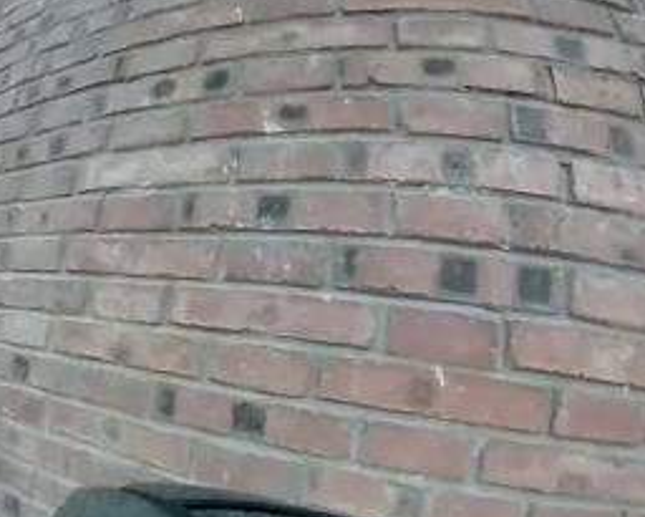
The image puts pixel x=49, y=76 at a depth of 542 millimeters.
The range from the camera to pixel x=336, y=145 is 448 millimeters.
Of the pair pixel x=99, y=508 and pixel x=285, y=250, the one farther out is pixel x=285, y=250.
